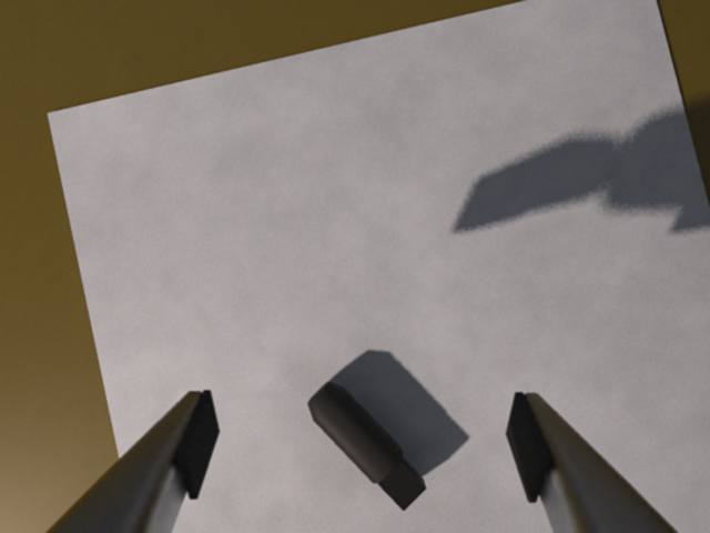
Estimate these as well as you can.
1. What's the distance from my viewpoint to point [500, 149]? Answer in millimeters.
Maybe 197 millimeters.
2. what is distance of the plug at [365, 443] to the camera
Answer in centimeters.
Approximately 17.5 centimeters.
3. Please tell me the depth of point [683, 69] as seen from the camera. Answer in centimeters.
I'd estimate 19.8 centimeters.
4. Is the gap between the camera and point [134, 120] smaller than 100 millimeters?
Nope.
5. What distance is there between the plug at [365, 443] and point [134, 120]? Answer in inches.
Looks like 6.5 inches.
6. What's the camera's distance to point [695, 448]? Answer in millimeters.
191 millimeters, roughly.
